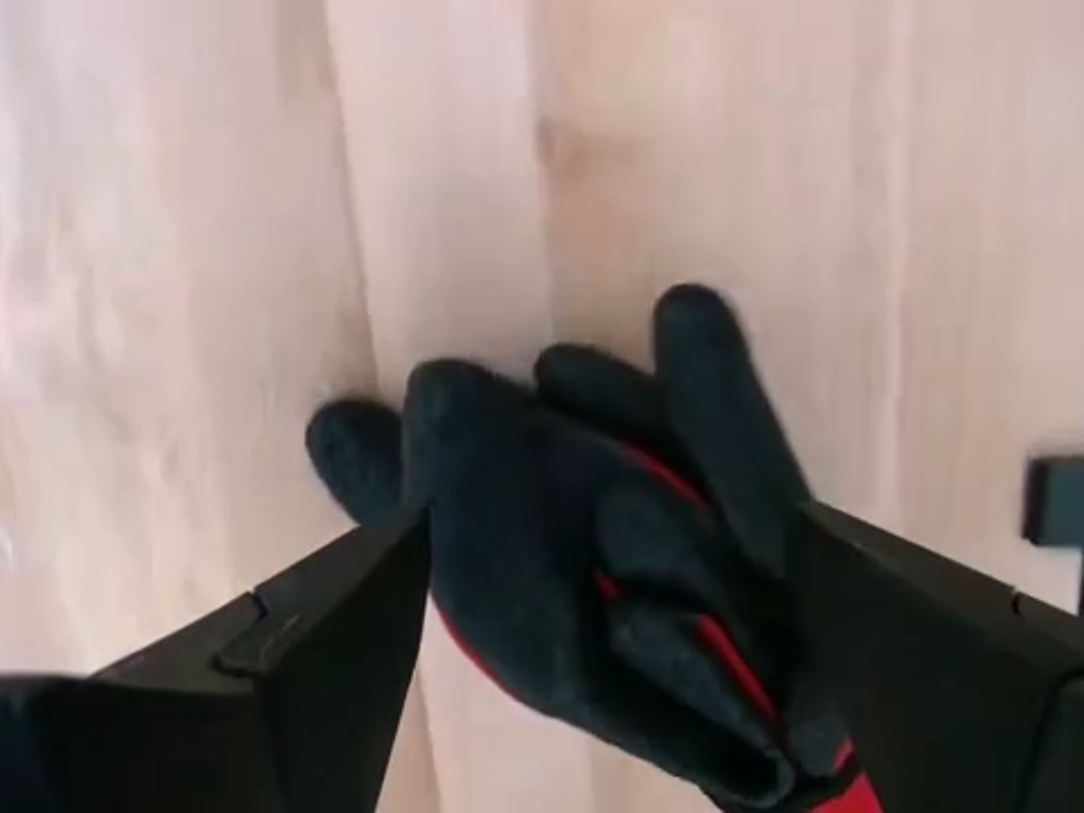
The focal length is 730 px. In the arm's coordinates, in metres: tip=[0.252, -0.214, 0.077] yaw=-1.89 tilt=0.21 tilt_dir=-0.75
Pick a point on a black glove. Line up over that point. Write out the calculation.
Black glove: at (608, 543)
Spot straight below the gripper: (576, 467)
Offset right in the image ≈ 0.006 m
Offset up in the image ≈ -0.016 m
Image right, in the arm's axes = (cos(yaw), sin(yaw)) = (cos(-1.89), sin(-1.89)) = (-0.314, -0.949)
Image up, in the arm's axes = (-sin(yaw), cos(yaw)) = (0.949, -0.314)
Move = offset right × image right + offset up × image up = 0.006 × (-0.314, -0.949) + (-0.016) × (0.949, -0.314) = (-0.017, -0.001) m
Target = tip + move = (0.252, -0.214) + (-0.017, -0.001) = (0.235, -0.215) m
Length of the move = √((-0.017)² + (-0.001)²) = 0.017 m
Lined up before the move (within 0.02 m)? 0.017 < 0.02, so yes
